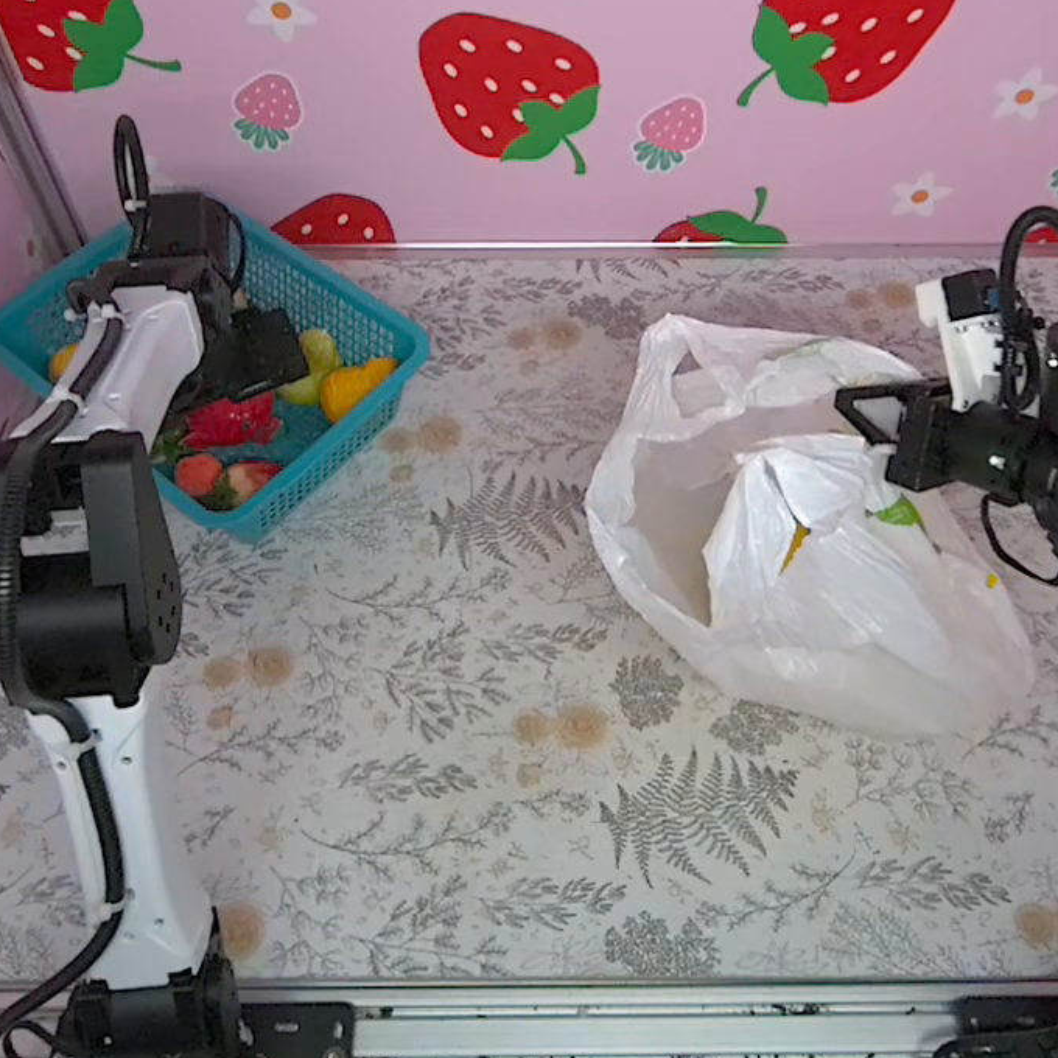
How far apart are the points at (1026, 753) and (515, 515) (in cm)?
46.0
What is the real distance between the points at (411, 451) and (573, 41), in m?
0.422
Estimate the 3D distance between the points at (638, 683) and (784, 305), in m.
0.457
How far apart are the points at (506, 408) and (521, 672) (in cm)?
27.4
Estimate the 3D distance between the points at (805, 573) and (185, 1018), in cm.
44.8
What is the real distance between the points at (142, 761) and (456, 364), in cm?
59.3
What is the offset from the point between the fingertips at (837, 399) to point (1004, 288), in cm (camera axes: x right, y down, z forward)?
7.9, -7.5, -11.4
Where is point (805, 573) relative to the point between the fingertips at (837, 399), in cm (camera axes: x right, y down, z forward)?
-5.1, 10.7, -12.3
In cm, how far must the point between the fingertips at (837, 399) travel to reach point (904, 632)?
17.5
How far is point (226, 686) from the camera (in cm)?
93.3
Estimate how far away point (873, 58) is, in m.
1.101
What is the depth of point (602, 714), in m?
0.914
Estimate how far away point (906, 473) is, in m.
0.753
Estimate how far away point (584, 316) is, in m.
1.188
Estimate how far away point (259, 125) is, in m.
1.158
